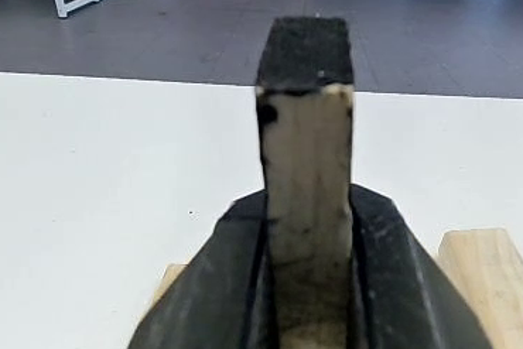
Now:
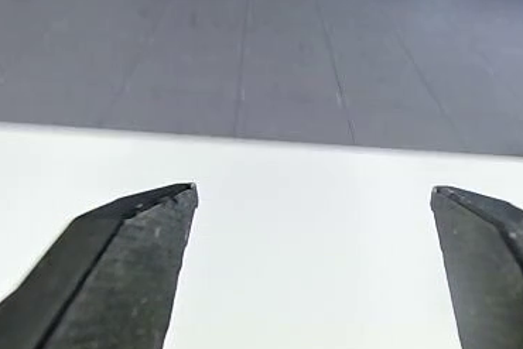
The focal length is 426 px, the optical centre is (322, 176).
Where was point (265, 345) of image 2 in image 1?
hidden
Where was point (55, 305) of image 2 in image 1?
on the gripper
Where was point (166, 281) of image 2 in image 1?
on the gripper
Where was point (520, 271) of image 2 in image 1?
on the gripper
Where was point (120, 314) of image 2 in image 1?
on the gripper
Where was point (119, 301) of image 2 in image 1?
on the gripper
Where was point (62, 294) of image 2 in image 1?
on the gripper
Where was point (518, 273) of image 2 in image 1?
on the gripper
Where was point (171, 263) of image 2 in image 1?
on the gripper
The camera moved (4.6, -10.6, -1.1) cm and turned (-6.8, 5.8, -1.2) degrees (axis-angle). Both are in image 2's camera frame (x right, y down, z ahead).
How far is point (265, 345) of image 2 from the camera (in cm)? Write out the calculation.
Same point in image 1: hidden, so can't triangulate
Depth ~ 27.0 cm
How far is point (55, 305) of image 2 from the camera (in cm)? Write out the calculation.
Same point in image 1: it moves with the camera, so can't triangulate
Depth ~ 5.5 cm
